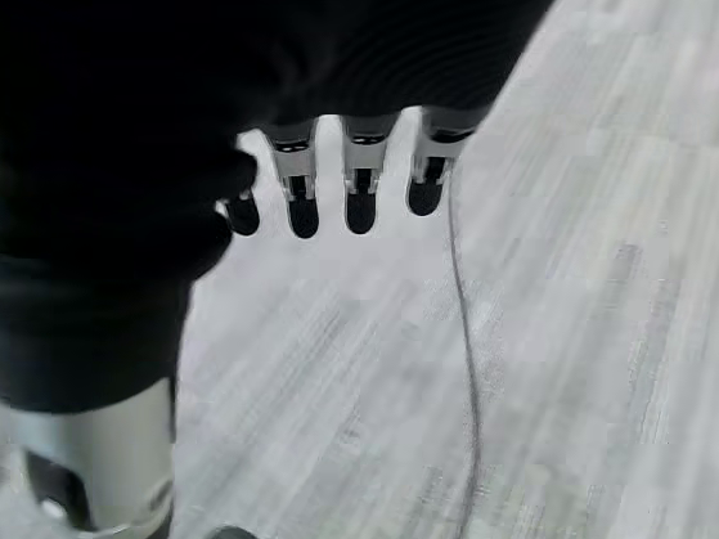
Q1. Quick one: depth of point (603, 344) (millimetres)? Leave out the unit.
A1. 592

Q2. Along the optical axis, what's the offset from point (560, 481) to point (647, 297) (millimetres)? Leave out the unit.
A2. 114

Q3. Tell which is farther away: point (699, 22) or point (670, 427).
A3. point (699, 22)

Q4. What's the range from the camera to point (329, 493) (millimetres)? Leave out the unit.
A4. 517

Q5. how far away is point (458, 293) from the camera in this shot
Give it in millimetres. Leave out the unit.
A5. 652

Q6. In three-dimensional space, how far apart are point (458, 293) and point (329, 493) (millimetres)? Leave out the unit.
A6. 343

